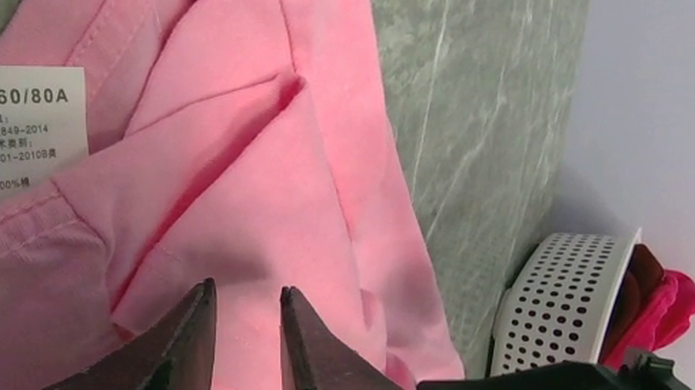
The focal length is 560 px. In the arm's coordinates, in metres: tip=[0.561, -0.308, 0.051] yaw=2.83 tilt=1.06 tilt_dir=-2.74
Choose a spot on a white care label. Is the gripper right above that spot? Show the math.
White care label: at (12, 119)
Where the gripper would land: (219, 288)
Error right in the image ~ -0.047 m
Error up in the image ~ 0.048 m
Image right, in the arm's axes = (cos(yaw), sin(yaw)) = (cos(2.83), sin(2.83)) = (-0.952, 0.307)
Image up, in the arm's axes = (-sin(yaw), cos(yaw)) = (-0.307, -0.952)
Move = error right * image right + error up * image up = -0.047 * (-0.952, 0.307) + 0.048 * (-0.307, -0.952) = (0.030, -0.060) m
New position = tip + move = (0.561, -0.308) + (0.030, -0.060) = (0.591, -0.368) m
Distance to move = sqrt(0.030**2 + (-0.060)**2) = 0.067 m
Lined up (within 0.02 m)? 0.067 >= 0.02, so no
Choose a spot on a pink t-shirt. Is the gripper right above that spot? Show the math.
Pink t-shirt: at (209, 5)
Where the gripper would land: (219, 288)
Error right in the image ~ 0.003 m
Error up in the image ~ 0.073 m
Image right, in the arm's axes = (cos(yaw), sin(yaw)) = (cos(2.83), sin(2.83)) = (-0.952, 0.307)
Image up, in the arm's axes = (-sin(yaw), cos(yaw)) = (-0.307, -0.952)
Move = error right * image right + error up * image up = 0.003 * (-0.952, 0.307) + 0.073 * (-0.307, -0.952) = (-0.025, -0.069) m
New position = tip + move = (0.561, -0.308) + (-0.025, -0.069) = (0.536, -0.377) m
Distance to move = sqrt((-0.025)**2 + (-0.069)**2) = 0.073 m
Lined up (within 0.02 m)? 0.073 >= 0.02, so no
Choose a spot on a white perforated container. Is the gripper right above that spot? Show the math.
White perforated container: at (555, 309)
Where the gripper would land: (219, 288)
Error right in the image ~ 0.392 m
Error up in the image ~ -0.134 m
Image right, in the arm's axes = (cos(yaw), sin(yaw)) = (cos(2.83), sin(2.83)) = (-0.952, 0.307)
Image up, in the arm's axes = (-sin(yaw), cos(yaw)) = (-0.307, -0.952)
Move = error right * image right + error up * image up = 0.392 * (-0.952, 0.307) + (-0.134) * (-0.307, -0.952) = (-0.332, 0.248) m
New position = tip + move = (0.561, -0.308) + (-0.332, 0.248) = (0.229, -0.060) m
Distance to move = sqrt((-0.332)**2 + 0.248**2) = 0.414 m
Lined up (within 0.02 m)? 0.414 >= 0.02, so no
